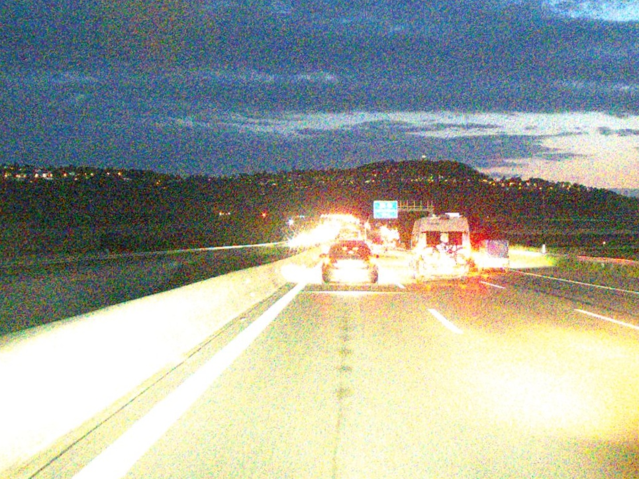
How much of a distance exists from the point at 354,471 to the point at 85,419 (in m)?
2.74

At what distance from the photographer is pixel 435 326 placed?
1946 centimetres

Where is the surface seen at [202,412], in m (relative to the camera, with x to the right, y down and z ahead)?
(-1.05, 1.48, 9.61)

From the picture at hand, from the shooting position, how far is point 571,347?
616 inches

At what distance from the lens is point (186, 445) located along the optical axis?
804 cm

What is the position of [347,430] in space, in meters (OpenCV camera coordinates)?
(0.23, 1.48, 8.71)

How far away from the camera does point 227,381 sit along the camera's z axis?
1178 cm

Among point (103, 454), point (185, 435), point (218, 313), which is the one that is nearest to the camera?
point (103, 454)

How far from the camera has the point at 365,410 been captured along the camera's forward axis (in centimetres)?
979

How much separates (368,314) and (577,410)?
12.9 metres

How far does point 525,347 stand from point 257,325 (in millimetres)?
5576

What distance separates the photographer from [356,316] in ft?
72.0

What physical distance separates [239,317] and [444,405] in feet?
37.7

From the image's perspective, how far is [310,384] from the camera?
37.6 feet

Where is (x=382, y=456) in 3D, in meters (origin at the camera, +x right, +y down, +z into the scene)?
(0.45, 1.50, 7.73)

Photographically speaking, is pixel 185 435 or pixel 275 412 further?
pixel 275 412

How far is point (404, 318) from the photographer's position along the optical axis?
2142cm

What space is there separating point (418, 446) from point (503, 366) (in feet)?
18.0

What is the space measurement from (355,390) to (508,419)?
2.20 meters

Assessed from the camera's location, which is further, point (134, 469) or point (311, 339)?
point (311, 339)

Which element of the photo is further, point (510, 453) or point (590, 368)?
point (590, 368)

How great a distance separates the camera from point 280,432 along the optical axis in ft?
28.4

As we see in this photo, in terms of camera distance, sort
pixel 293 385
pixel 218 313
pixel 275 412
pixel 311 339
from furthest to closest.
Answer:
pixel 218 313, pixel 311 339, pixel 293 385, pixel 275 412
